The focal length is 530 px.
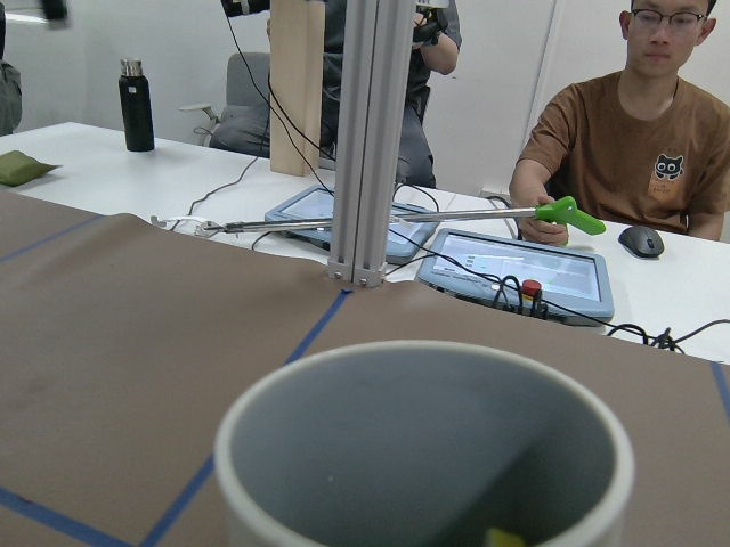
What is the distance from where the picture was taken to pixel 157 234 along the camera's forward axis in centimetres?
71.9

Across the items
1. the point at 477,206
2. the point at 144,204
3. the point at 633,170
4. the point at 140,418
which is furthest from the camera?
the point at 633,170

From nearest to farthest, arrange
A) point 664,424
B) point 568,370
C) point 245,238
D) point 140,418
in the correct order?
point 140,418, point 664,424, point 568,370, point 245,238

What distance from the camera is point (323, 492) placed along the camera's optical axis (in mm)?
147

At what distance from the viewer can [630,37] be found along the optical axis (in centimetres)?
124.8

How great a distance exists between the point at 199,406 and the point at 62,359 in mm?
144

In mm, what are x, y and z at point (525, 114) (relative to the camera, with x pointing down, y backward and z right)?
(-695, -2329, 701)

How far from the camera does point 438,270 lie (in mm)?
851

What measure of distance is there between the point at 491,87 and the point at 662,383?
6.697 ft

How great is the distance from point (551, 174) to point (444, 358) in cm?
129.9

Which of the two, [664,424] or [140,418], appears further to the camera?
[664,424]

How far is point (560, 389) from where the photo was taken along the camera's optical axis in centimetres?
13.4

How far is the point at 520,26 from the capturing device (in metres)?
2.185

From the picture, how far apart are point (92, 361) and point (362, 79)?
0.370 metres

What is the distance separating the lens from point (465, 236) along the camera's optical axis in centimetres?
98.7

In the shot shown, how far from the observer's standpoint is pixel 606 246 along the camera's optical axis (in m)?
1.070

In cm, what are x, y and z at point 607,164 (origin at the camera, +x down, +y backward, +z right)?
(-27.5, -134.9, 61.7)

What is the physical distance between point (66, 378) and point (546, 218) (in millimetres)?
823

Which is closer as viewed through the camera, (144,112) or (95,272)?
(95,272)

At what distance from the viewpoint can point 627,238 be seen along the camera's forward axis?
107.9cm

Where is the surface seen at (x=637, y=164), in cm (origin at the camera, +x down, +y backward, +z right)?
(-27.1, -132.9, 68.2)

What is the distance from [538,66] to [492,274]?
1.709 m

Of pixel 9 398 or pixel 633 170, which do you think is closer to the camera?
pixel 9 398
